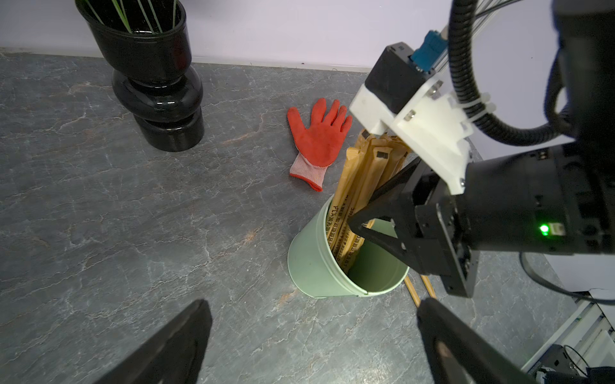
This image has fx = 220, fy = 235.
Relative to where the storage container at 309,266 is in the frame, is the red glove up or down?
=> up
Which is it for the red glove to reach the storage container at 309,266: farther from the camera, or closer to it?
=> closer
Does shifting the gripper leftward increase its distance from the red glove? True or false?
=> True.
